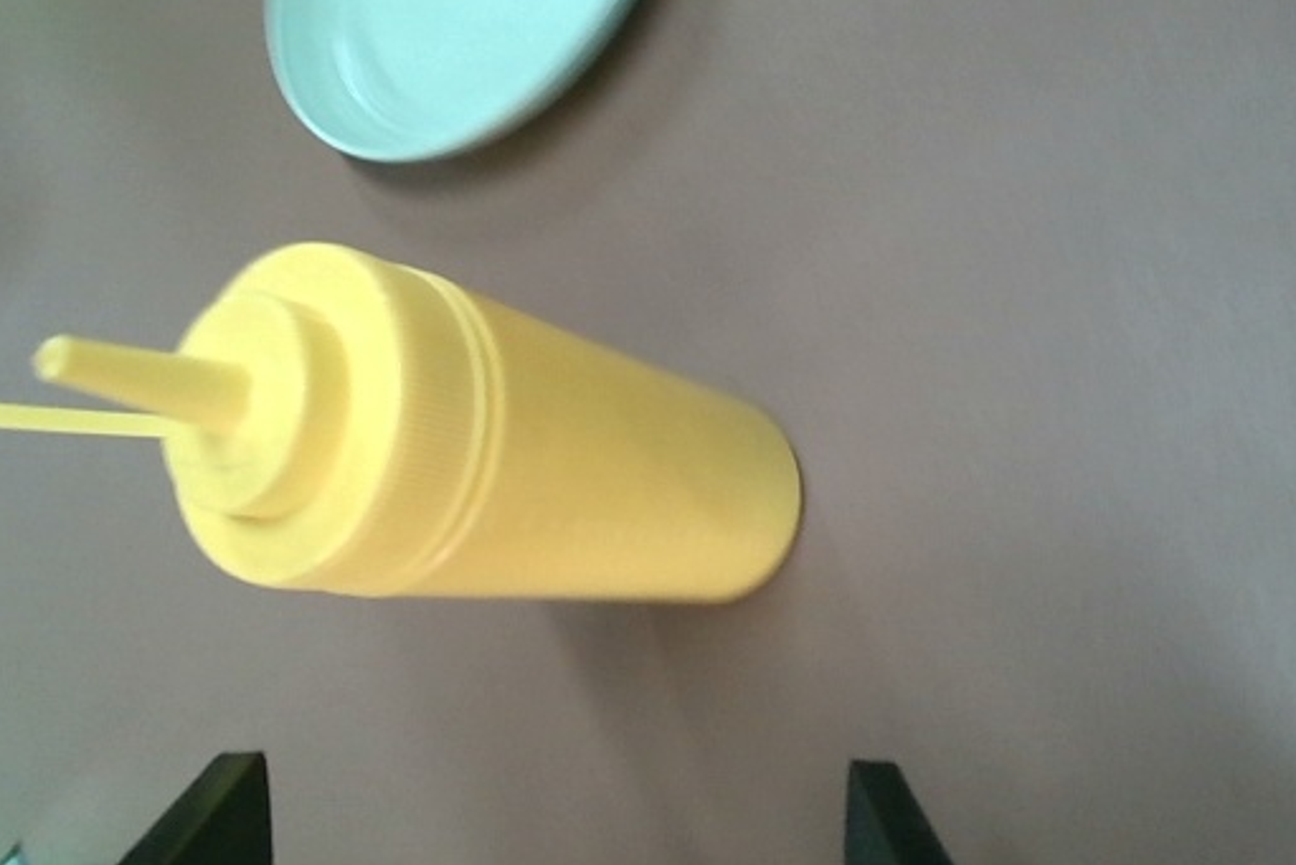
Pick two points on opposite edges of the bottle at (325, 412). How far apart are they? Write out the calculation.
Real size ≈ 5.8 cm
Edges: (258, 583), (385, 262)
Size in the image = √((385 − 258)² + (583 − 262)²) = 345 px
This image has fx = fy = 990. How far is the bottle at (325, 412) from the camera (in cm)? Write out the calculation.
Depth = focal length × real size / size in the image = 990 × 5.8 / 345 = 16.6 cm
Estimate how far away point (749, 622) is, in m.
0.293
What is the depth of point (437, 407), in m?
0.159
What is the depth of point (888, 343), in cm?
28.4
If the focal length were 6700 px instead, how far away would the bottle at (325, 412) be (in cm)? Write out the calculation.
Depth = focal length × real size / size in the image = 6700 × 5.8 / 345 = 112.6 cm
